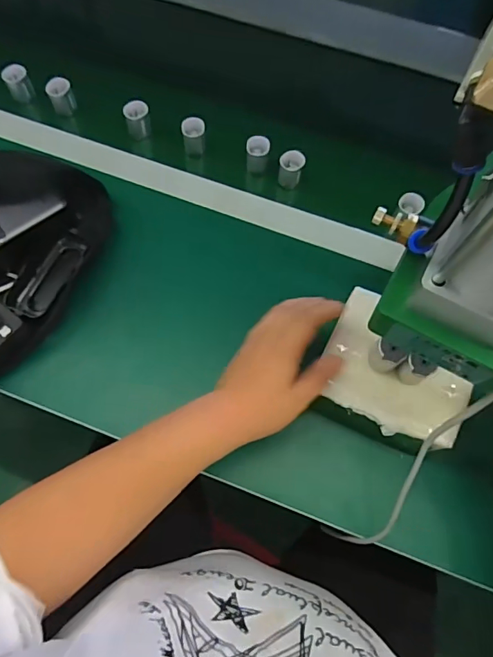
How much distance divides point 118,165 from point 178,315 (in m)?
0.213

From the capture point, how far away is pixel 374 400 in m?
0.440

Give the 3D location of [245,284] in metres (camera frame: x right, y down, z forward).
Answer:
(-0.001, -0.056, 0.598)

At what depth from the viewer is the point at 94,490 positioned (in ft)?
1.232

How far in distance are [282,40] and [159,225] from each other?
42.6 cm

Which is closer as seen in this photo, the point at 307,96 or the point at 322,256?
the point at 322,256

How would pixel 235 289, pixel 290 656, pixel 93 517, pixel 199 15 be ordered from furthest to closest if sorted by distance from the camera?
pixel 199 15 → pixel 235 289 → pixel 93 517 → pixel 290 656

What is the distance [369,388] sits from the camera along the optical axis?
0.443m

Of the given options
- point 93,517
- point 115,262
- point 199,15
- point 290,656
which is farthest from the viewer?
point 199,15

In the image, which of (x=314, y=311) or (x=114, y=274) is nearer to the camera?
(x=314, y=311)

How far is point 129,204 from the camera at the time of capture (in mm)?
553

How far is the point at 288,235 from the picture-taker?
1.953 feet

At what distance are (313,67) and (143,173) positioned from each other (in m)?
0.364

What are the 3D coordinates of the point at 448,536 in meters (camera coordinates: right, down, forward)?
(0.205, 0.211, 0.462)

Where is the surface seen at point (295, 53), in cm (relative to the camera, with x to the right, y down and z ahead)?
(7.8, -44.0, 76.5)

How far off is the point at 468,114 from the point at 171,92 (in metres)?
0.689

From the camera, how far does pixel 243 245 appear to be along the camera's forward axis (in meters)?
0.589

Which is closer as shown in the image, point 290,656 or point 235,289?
point 290,656

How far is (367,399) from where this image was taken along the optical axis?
440 millimetres

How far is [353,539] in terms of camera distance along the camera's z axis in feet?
1.461

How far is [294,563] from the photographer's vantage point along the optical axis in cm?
77.4

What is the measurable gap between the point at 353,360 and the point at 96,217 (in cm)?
33.2

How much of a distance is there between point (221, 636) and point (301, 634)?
65mm
